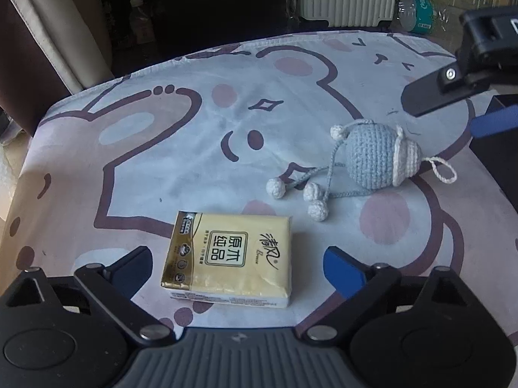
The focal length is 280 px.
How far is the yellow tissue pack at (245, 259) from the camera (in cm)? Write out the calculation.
Physical size ≈ 7.2 cm
Edge pixels: (167, 255), (290, 262)
Apparent size = √((290 - 167)² + (262 - 255)²) = 123 px
Distance = focal length · physical size / apparent size = 280 · 7.2 / 123 = 16.4 cm
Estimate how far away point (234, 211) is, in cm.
20.6
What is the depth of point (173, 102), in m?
0.30
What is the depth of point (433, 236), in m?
0.17
